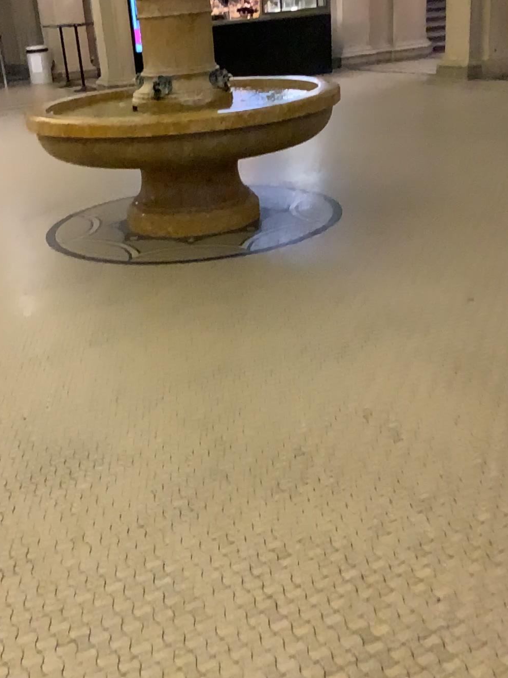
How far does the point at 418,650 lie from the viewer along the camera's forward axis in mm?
1817

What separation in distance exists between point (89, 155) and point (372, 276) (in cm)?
168

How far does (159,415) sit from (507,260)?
2.16 meters

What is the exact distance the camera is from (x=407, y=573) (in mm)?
2058

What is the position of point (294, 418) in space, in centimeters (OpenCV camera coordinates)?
(14, 27, 283)

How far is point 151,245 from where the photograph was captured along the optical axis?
15.0 ft

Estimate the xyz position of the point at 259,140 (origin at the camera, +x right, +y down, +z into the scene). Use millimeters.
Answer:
(34, -1121, 4649)

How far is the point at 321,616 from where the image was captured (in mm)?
1933

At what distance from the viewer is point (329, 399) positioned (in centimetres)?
294

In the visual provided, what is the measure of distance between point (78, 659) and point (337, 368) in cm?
162

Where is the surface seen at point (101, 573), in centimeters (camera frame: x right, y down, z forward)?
(-40, 61, 212)

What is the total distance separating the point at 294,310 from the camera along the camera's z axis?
12.3 ft

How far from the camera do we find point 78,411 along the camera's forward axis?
299 cm

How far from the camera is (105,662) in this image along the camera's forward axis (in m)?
1.83

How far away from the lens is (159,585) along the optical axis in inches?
81.4

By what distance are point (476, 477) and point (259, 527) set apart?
0.66 m

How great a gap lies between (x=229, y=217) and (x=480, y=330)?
6.09 feet

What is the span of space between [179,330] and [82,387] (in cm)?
62
